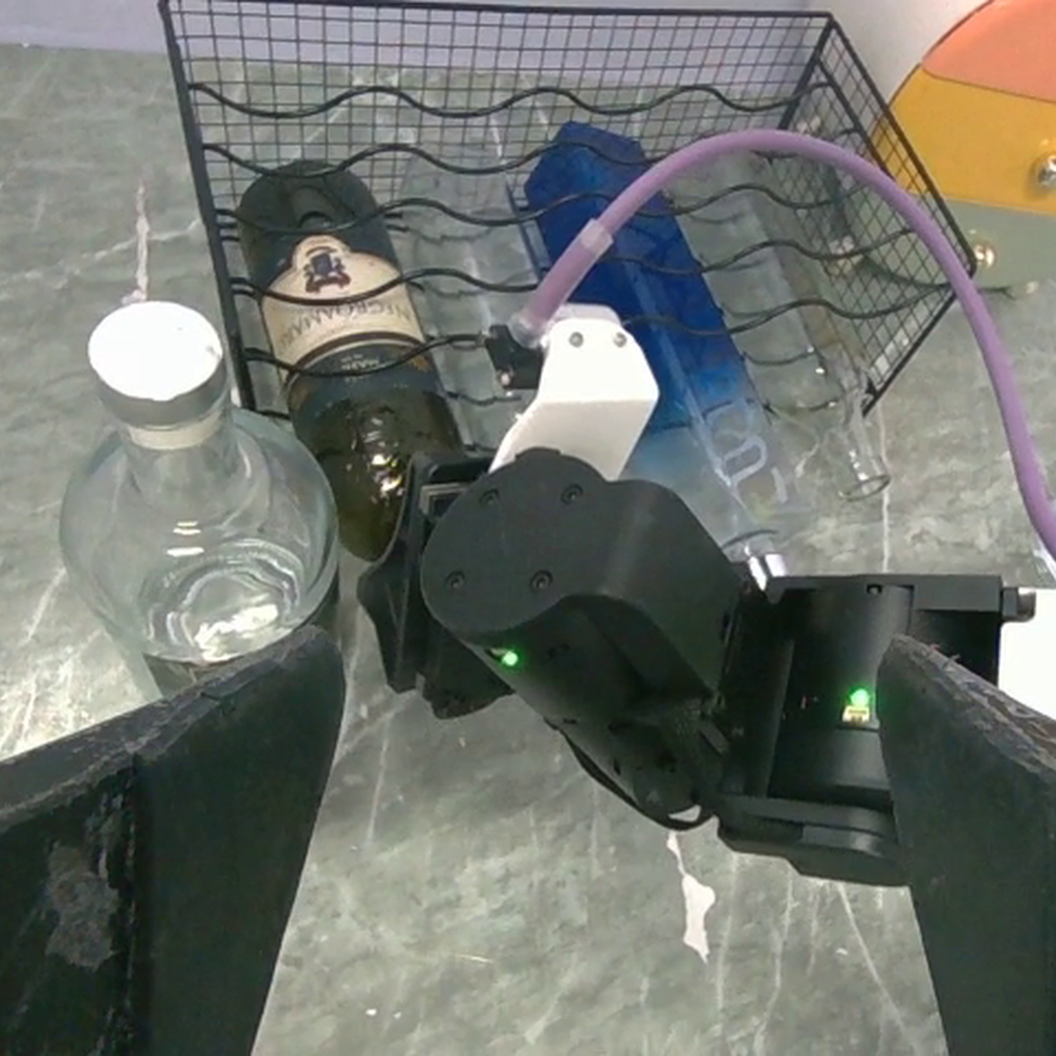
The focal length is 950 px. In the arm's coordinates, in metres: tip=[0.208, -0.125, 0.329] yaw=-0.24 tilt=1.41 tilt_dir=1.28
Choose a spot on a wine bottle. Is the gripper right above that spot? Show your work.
Wine bottle: at (366, 405)
Where the gripper would land: (427, 915)
Error right in the image ≈ -0.061 m
Error up in the image ≈ 0.214 m
Image right, in the arm's axes = (cos(yaw), sin(yaw)) = (cos(-0.24), sin(-0.24)) = (0.971, -0.238)
Image up, in the arm's axes = (-sin(yaw), cos(yaw)) = (0.238, 0.971)
Move = error right × image right + error up × image up = -0.061 × (0.971, -0.238) + 0.214 × (0.238, 0.971) = (-0.008, 0.222) m
Goal = tip + move = (0.208, -0.125) + (-0.008, 0.222) = (0.200, 0.097) m
Length of the move = √((-0.008)² + 0.222²) = 0.222 m
Lined up (within 0.02 m)? 0.222 ≥ 0.02, so no
